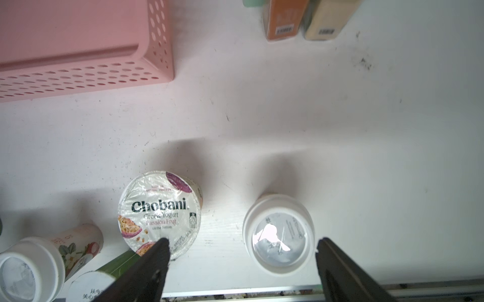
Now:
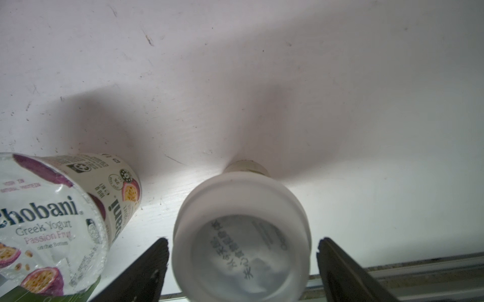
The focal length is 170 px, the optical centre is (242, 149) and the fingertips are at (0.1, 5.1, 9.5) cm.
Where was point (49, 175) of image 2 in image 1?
[179, 185]
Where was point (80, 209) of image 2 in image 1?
[188, 206]
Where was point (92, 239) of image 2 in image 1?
[190, 225]
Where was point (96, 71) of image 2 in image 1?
[193, 129]
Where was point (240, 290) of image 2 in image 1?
[276, 261]
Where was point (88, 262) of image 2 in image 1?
[183, 240]
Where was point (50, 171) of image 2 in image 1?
[182, 183]
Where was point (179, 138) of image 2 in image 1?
[234, 173]
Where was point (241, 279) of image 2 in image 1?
[276, 255]
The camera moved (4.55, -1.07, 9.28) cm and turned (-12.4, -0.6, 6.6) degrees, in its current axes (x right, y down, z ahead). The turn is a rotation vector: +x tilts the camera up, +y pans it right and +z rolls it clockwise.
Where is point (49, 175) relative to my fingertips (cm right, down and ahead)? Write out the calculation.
Same point in image 1: (179, 185)
Lens distortion: small
With the camera's turn undone = (179, 185) rotated by (12.4, 0.6, -6.6) degrees = (185, 154)
Shift in x = 185 − 49 = 136 px
Pixels from centre = 185 − 242 = -57 px
Depth = (focal length × move right − pixels from centre × move ahead) / shift = (170 × 4.55 − (-57) × 9.28) / 136 = (773.5 − (-528.96)) / 136 = 1302.46 / 136 = 9.6 cm
Right of the camera = (x − centre x) × depth / focal length = (49 − 242) × 9.6 / 170 = -10.9 cm
Down from the camera = (y − centre y) × depth / focal length = (175 − 149) × 9.6 / 170 = 1.5 cm
From the fingertips = (right, down, depth) − fingertips = (-10.9, 1.5, 9.6) − (0.1, 5.1, 9.5) = (-11.0, -3.6, 0.1) cm
Is that point where the fingertips would close? no
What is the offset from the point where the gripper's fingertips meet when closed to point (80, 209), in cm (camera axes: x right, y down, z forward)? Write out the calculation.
Same point in image 1: (188, 206)
Lens distortion: small
With the camera's turn undone = (188, 206) rotated by (12.4, 0.6, -6.6) degrees = (197, 173)
Shift in x = 197 − 80 = 117 px
Pixels from centre = 197 − 242 = -45 px
Depth = (focal length × move right − pixels from centre × move ahead) / shift = (170 × 4.55 − (-45) × 9.28) / 117 = (773.5 − (-417.6)) / 117 = 1191.1 / 117 = 10.2 cm
Right of the camera ≈ -9.7 cm
Down from the camera ≈ 3.4 cm
From the fingertips = (right, down, depth) − fingertips = (-9.7, 3.4, 10.2) − (0.1, 5.1, 9.5) = (-9.8, -1.7, 0.7) cm
Is that point where the fingertips would close? no
